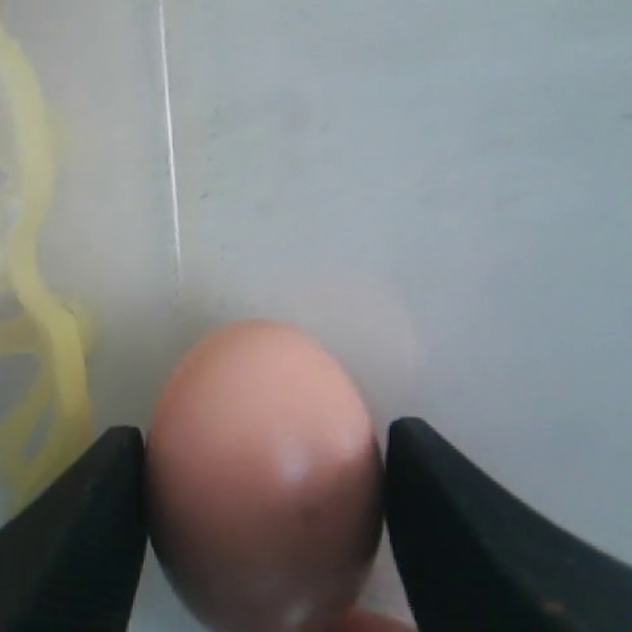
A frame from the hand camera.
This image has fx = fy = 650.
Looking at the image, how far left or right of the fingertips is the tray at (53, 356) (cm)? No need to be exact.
Left by 4 cm
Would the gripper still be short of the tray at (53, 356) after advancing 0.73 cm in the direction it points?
Yes
